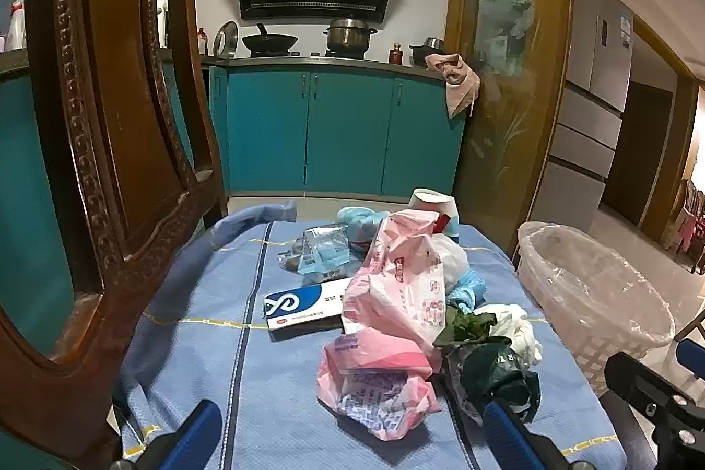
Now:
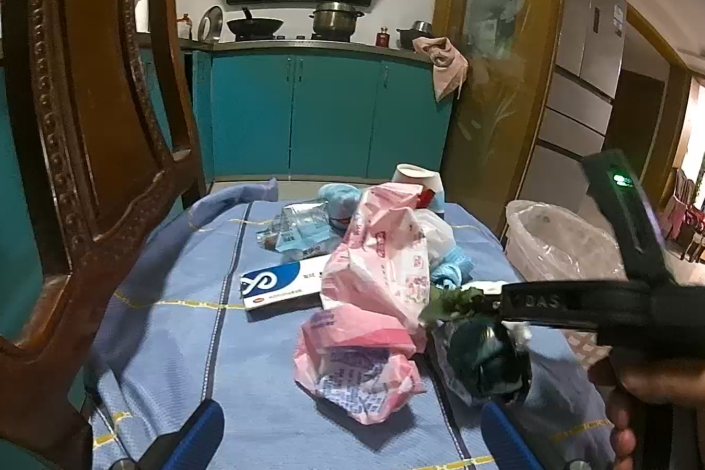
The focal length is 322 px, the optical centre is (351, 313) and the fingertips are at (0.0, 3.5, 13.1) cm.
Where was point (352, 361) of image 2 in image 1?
[373, 382]
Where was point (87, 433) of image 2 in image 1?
[117, 444]
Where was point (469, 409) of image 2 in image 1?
[480, 428]
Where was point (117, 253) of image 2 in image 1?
[146, 273]
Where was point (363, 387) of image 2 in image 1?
[383, 406]
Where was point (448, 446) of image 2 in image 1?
[461, 461]
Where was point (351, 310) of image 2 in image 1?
[373, 334]
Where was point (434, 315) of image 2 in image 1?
[449, 341]
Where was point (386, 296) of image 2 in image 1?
[404, 319]
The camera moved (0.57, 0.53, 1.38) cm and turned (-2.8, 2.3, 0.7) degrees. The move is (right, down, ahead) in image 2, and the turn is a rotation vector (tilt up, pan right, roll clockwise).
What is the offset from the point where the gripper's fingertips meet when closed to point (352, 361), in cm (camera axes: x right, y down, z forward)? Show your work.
In image 1: (373, 382)
Lens distortion: small
With the camera's turn undone = (373, 382) rotated by (2.8, -2.3, -0.7) degrees = (361, 365)
Parallax in x = 361 − 352 = 9 px, too small to triangulate
Estimated depth ≈ 18.8 cm
Right of the camera = (x − centre x) × depth ÷ focal length = (352 − 351) × 18.8 ÷ 322 = 0.1 cm
Down from the camera = (y − centre y) × depth ÷ focal length = (361 − 313) × 18.8 ÷ 322 = 2.8 cm
From the fingertips = (right, down, depth) − fingertips = (0.1, 2.8, 18.8) − (0.0, 3.5, 13.1) = (0.1, -0.7, 5.7) cm
Between the fingers? no
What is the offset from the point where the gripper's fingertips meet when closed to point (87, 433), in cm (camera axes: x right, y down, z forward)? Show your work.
In image 1: (117, 444)
Lens distortion: too large to triangulate
Estimated depth ≈ 13.1 cm
Right of the camera ≈ -15.5 cm
Down from the camera ≈ 7.1 cm
From the fingertips = (right, down, depth) − fingertips = (-15.5, 7.1, 13.1) − (0.0, 3.5, 13.1) = (-15.5, 3.6, 0.0) cm
Between the fingers? no
